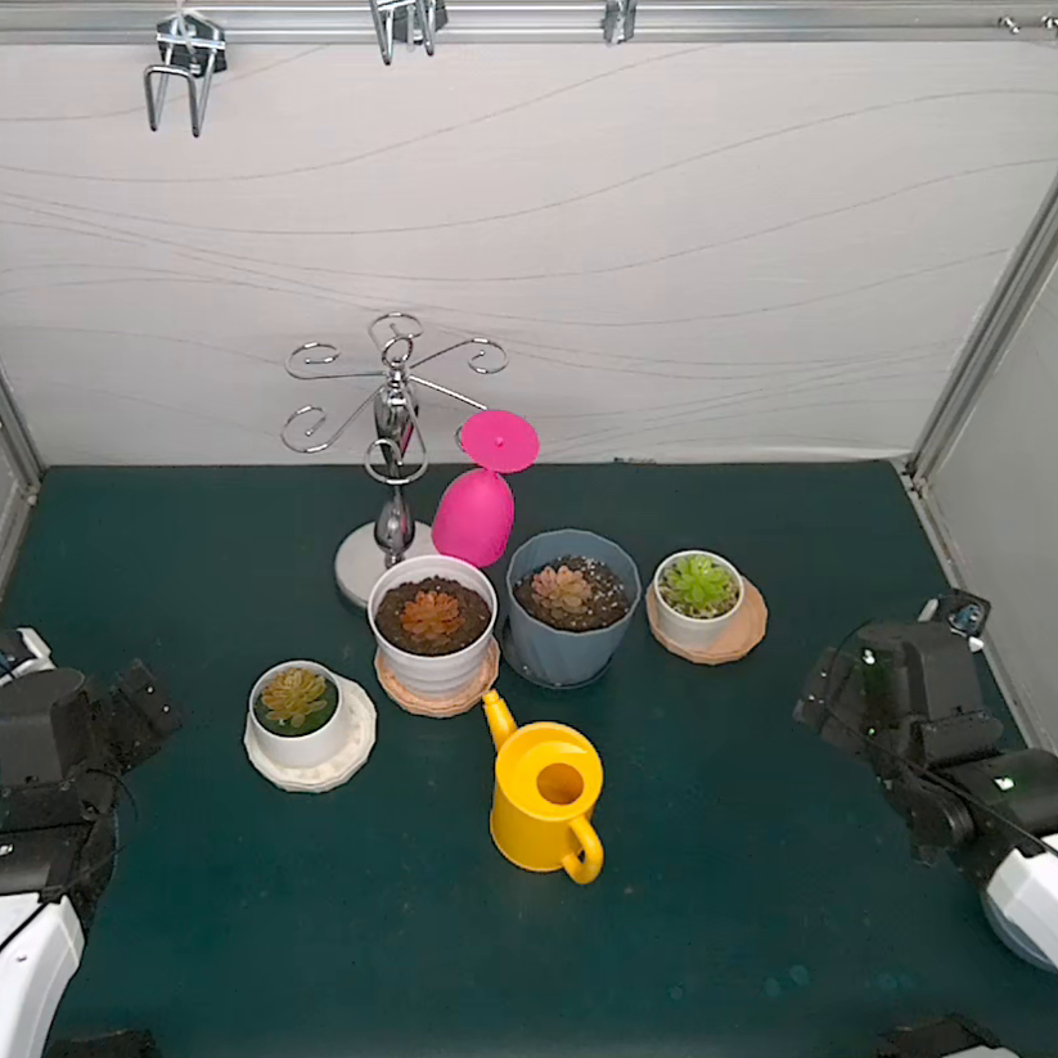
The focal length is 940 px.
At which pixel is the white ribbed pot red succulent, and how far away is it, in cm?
(433, 615), 95.8 cm
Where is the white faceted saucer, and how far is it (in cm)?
(359, 741), 98.1 cm
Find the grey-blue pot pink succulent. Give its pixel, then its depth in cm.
(568, 594), 98.0 cm
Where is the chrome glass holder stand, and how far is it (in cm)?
(397, 454), 95.2 cm
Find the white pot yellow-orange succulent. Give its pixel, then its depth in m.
(298, 708), 0.921 m
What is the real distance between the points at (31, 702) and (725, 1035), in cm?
63.0
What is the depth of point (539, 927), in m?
0.866
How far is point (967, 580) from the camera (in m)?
1.176
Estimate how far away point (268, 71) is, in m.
0.888
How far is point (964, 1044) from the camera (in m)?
0.661
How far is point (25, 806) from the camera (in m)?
0.612
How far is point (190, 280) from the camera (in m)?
1.064
